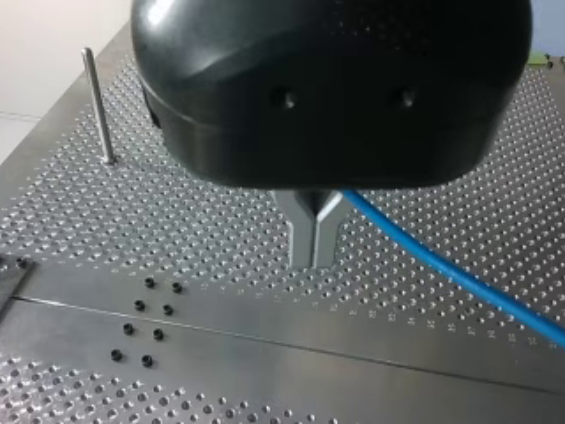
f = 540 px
Tell me the distance from the viewpoint to pixel (96, 209). I need it in inches.
25.6in.
how far away is pixel (34, 25) from pixel (182, 170)
I need it in inches.
49.0in.
Can you measure pixel (412, 288) to pixel (96, 209)? I need it in inches.
15.1in.
Which would the camera see as farther away: pixel (182, 170) or pixel (34, 25)?
Pixel (34, 25).
If you measured from the camera, how much farther would pixel (16, 124) be than pixel (115, 318)? I need it in inches.
53.3in.
Could you work out the distance between pixel (115, 318) and pixel (16, 124)? I need it in inches.
63.4in.
Checking: how far is pixel (412, 288) from my camera right now? I need it in inches.
23.1in.
